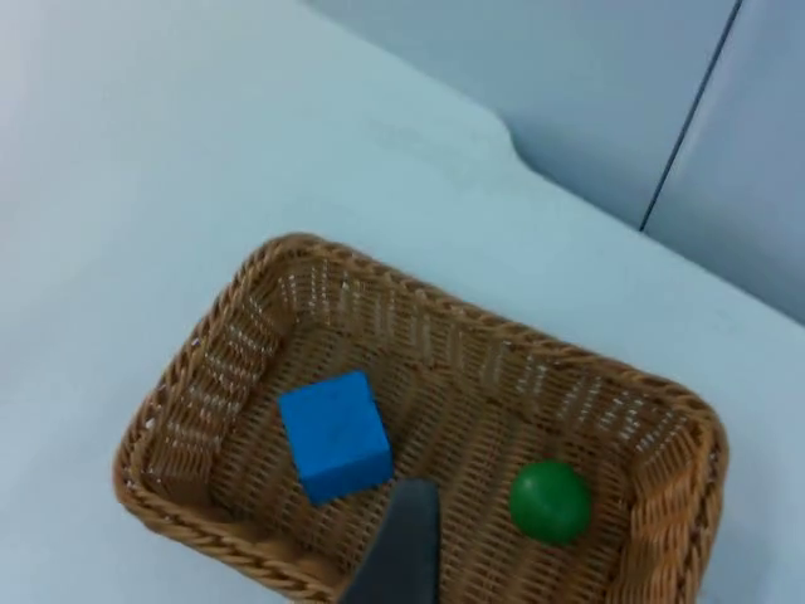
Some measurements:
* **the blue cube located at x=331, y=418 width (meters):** 0.049
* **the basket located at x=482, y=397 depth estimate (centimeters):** 47.2
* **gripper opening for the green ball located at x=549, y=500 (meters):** 0.042
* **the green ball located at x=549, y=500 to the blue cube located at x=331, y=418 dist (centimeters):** 12.2
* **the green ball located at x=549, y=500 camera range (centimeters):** 40.3
